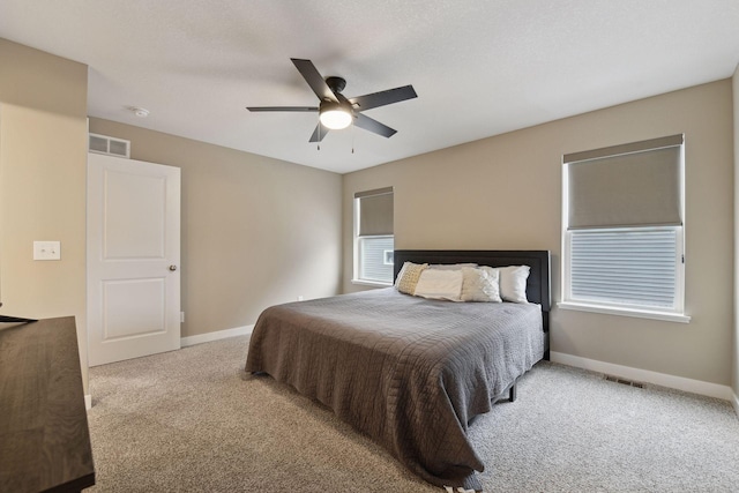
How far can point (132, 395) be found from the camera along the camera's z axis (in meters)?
2.47

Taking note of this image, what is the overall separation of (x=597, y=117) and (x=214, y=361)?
14.2 feet

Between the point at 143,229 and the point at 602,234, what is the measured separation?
14.9ft

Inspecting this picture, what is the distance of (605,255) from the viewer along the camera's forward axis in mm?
2998

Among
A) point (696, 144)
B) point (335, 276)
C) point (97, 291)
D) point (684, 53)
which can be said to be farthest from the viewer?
point (335, 276)

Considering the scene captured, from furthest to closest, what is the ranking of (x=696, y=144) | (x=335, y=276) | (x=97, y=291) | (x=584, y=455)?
1. (x=335, y=276)
2. (x=97, y=291)
3. (x=696, y=144)
4. (x=584, y=455)

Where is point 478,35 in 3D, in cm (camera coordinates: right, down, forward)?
(67, -130, 197)

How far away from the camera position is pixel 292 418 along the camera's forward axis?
2.17 meters

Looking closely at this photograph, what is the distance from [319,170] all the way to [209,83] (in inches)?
103

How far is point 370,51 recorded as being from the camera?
6.97ft

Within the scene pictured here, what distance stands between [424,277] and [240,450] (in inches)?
90.5

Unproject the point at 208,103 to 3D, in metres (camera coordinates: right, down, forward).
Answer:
(-1.44, -1.28, 2.87)

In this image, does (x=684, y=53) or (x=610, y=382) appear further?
(x=610, y=382)

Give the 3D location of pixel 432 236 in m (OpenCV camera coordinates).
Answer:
(0.83, -0.14, 4.25)

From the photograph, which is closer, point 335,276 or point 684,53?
point 684,53

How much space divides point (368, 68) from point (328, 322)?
6.07 ft

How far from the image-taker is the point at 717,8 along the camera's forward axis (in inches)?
69.1

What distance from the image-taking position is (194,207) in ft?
12.5

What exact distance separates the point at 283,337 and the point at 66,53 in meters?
2.50

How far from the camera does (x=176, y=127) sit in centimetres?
343

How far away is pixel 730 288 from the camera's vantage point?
241cm

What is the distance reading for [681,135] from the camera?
2580mm

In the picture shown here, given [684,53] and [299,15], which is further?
[684,53]
